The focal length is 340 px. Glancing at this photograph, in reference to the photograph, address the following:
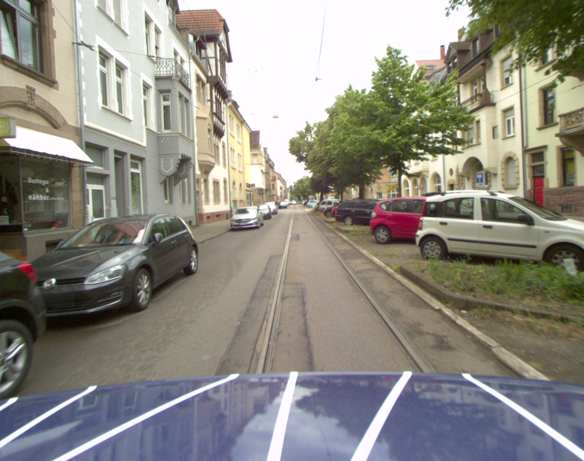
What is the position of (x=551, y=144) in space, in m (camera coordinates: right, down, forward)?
(15.38, -5.11, 19.46)

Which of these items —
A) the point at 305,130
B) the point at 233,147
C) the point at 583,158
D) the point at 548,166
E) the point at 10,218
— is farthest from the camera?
the point at 305,130

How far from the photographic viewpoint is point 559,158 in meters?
19.1

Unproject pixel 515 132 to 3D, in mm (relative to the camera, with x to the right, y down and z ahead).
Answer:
(15357, -6719, 22473)

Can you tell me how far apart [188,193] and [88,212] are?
10437 millimetres

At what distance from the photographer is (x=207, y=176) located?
25.5m

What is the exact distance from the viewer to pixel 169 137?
16.4 meters

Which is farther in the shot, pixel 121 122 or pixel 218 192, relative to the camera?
pixel 218 192

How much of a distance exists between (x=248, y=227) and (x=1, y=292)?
17.6 metres

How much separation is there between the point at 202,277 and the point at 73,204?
17.9ft

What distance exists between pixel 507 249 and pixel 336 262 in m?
4.05

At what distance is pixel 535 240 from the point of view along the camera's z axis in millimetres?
6064

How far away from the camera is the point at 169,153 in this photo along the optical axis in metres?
16.5

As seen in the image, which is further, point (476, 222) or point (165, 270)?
point (476, 222)

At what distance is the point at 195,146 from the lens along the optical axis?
22625 mm

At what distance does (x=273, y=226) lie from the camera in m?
23.0

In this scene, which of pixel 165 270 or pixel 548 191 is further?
pixel 548 191

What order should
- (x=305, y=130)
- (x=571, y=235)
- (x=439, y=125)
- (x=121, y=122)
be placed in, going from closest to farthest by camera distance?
(x=571, y=235) < (x=439, y=125) < (x=121, y=122) < (x=305, y=130)

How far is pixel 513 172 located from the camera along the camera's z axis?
23512mm

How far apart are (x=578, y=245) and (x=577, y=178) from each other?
1652 centimetres

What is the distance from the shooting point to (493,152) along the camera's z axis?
973 inches

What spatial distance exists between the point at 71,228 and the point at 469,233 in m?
10.8

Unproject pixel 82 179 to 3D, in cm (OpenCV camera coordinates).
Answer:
(-658, -164, 1048)
